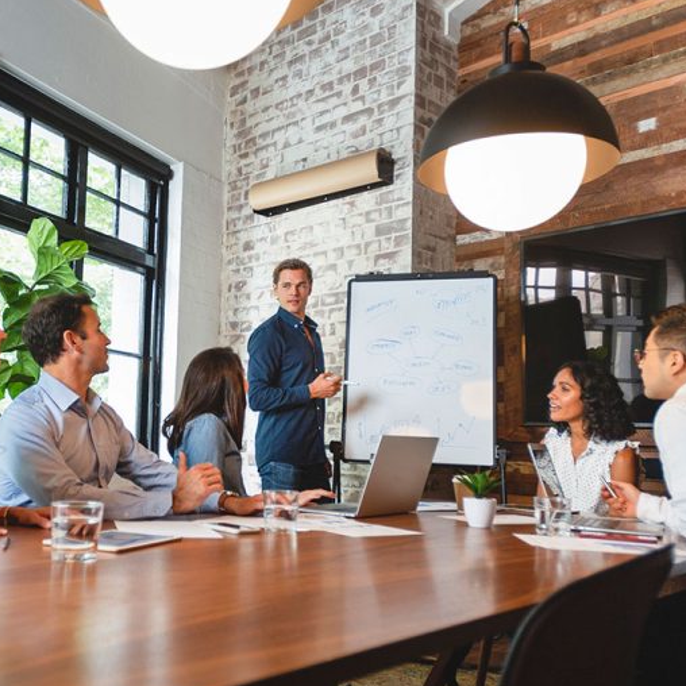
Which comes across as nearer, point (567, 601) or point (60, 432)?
point (567, 601)

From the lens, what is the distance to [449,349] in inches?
164

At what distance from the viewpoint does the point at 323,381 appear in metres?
3.58

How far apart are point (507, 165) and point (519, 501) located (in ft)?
8.26

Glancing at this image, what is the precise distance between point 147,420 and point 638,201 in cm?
315

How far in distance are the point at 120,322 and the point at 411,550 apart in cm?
382

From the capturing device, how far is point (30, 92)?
415 centimetres

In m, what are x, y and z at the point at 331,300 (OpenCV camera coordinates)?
(-0.07, -0.26, 4.73)

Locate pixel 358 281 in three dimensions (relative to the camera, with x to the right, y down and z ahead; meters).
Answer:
(0.08, -0.34, 4.40)

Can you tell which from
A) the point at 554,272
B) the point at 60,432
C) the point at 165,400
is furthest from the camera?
the point at 165,400

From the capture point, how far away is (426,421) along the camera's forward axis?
4.14 meters

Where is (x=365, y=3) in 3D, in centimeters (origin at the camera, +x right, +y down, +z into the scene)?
(13, -209, 489)

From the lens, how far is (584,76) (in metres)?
4.39

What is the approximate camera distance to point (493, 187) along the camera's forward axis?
2261 millimetres

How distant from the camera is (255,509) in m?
2.14

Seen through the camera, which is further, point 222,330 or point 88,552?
point 222,330

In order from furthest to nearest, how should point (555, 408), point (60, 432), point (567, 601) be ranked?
1. point (555, 408)
2. point (60, 432)
3. point (567, 601)

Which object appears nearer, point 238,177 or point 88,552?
point 88,552

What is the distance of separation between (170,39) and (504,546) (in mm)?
1184

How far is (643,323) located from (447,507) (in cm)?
188

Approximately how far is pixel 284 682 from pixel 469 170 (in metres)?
1.83

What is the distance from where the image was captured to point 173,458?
2.58m

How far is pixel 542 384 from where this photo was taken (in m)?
4.14
